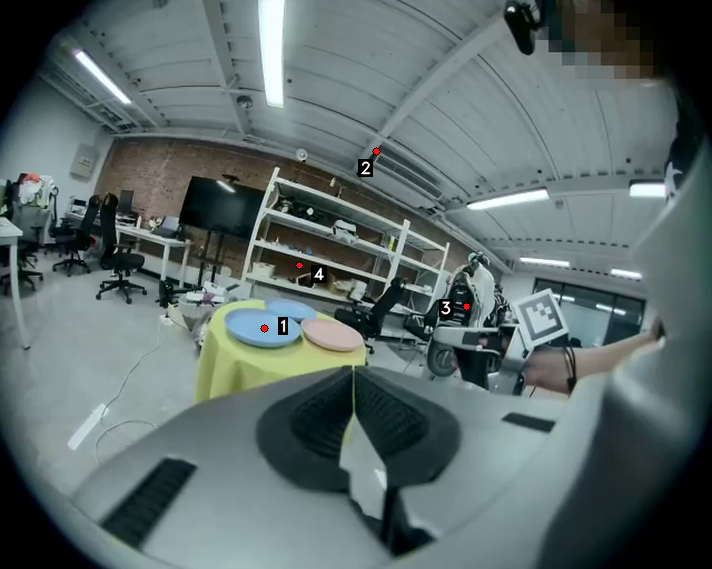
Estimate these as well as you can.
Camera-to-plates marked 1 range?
519 millimetres
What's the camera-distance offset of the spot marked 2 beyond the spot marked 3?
732 millimetres
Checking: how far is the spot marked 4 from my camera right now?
2635 millimetres
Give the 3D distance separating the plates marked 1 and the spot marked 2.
2685 millimetres
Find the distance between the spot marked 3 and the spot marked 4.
2349 millimetres
